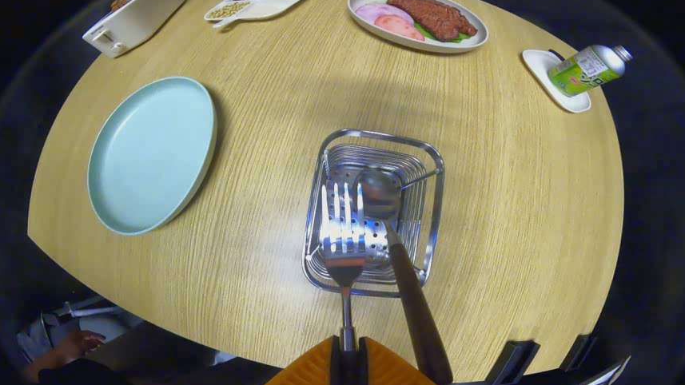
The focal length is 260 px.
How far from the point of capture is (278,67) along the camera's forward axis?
10.81 inches

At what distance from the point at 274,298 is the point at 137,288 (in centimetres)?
19.6

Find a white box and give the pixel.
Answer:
(134,17)

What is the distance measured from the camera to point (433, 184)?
25.2cm

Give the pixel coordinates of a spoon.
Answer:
(392, 215)

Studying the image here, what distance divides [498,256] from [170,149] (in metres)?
0.390

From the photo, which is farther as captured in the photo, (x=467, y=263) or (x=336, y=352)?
(x=467, y=263)

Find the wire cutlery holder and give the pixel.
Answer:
(428,212)

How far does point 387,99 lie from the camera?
266 millimetres

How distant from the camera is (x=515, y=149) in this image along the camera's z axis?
0.847 ft

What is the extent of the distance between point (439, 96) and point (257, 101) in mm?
200

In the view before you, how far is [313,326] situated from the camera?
23.3 centimetres

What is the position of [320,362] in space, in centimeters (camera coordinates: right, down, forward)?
(-1.1, 8.9, 9.6)

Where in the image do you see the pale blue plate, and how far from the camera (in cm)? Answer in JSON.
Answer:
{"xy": [153, 153], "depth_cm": 25.0}

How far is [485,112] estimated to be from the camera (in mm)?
265

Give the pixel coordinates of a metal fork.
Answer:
[344,243]

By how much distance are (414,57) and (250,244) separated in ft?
1.020

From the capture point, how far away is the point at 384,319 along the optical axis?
232 millimetres

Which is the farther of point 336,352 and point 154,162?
point 154,162

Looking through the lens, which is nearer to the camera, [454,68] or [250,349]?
[250,349]

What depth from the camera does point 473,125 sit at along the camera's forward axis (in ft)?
0.858

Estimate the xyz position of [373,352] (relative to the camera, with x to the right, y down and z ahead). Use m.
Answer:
(0.015, 0.089, 0.105)
